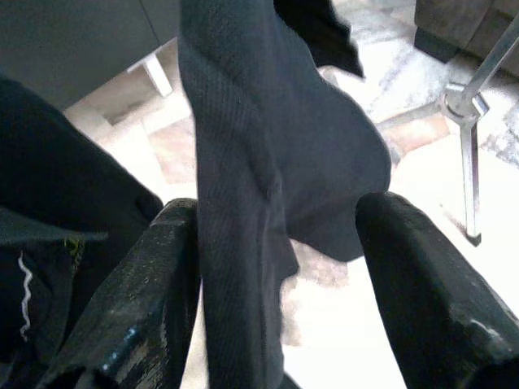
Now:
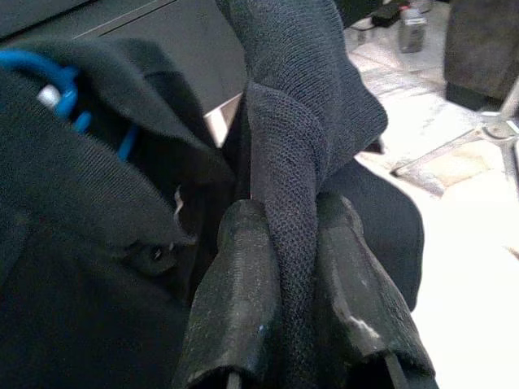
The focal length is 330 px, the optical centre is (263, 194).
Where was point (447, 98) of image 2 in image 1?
[415, 46]
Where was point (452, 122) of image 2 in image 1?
[418, 76]
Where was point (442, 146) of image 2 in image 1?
[402, 114]
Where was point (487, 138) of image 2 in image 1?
[448, 115]
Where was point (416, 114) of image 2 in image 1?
[380, 64]
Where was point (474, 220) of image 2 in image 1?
[427, 192]
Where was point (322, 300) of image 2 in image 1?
on the gripper
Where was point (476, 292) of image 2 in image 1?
hidden
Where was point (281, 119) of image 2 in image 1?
moved
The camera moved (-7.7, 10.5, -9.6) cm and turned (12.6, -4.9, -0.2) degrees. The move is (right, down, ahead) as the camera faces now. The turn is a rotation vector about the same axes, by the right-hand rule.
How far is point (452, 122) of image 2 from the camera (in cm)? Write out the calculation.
Same point in image 1: (418, 76)
Lens distortion: small
Without the rotation = (418, 76) rotated by (-12.6, 4.9, 0.2) degrees = (445, 150)
Parallax in y = 150 - 122 = 28 px
Pixels from centre = 150 - 194 = -44 px
Depth = (focal length × move down - pixels from centre × move ahead) / parallax = (330 × 10.5 - (-44) × (-9.6)) / 28 = (3465 - 422.4) / 28 = 3042.6 / 28 = 108.7 cm
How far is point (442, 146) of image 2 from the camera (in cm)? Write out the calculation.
Same point in image 1: (402, 114)
Lens distortion: small
Without the rotation = (402, 114) rotated by (-12.6, 4.9, 0.2) degrees = (432, 187)
Parallax in y = 187 - 146 = 41 px
Pixels from centre = 187 - 194 = -7 px
Depth = (focal length × move down - pixels from centre × move ahead) / parallax = (330 × 10.5 - (-7) × (-9.6)) / 41 = (3465 - 67.2) / 41 = 3397.8 / 41 = 82.9 cm
